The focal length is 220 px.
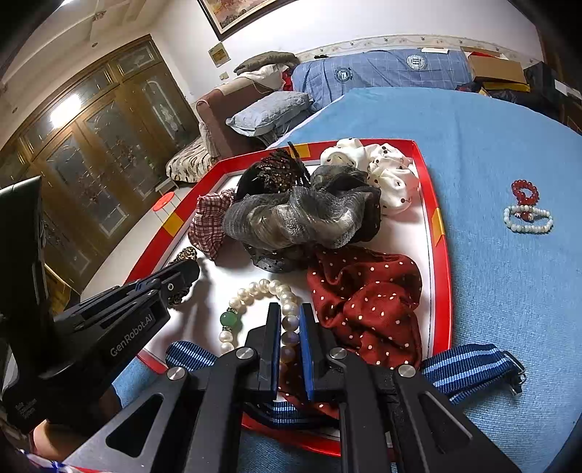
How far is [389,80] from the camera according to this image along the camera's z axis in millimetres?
1051

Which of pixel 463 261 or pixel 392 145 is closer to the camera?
pixel 463 261

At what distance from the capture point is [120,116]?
2060mm

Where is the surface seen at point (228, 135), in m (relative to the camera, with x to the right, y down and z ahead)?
(-0.450, -0.894, 1.516)

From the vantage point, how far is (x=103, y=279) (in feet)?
7.01

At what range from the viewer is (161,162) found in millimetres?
2838

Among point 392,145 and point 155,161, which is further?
point 155,161

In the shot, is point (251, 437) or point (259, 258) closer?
point (251, 437)

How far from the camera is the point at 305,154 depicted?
0.829 feet

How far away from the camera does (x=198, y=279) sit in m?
0.19

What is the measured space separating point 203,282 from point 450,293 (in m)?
0.18

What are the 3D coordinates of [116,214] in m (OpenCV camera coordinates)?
(-2.450, -0.537, 2.507)

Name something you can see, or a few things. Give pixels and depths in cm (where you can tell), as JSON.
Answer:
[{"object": "red dotted scrunchie", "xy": [367, 291], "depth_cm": 9.9}, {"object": "blue striped strap", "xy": [466, 364]}, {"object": "white dotted scrunchie", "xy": [386, 171], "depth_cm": 16.0}, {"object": "red bead bracelet", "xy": [526, 193]}, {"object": "pearl bracelet", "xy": [262, 291]}, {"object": "blue cloth", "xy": [491, 127]}]

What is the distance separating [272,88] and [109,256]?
3.00 metres

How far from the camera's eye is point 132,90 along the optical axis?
201.4cm

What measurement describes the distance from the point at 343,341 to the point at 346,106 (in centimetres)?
48.8

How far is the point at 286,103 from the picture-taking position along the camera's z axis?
1.40 metres

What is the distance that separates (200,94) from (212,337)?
3658 mm
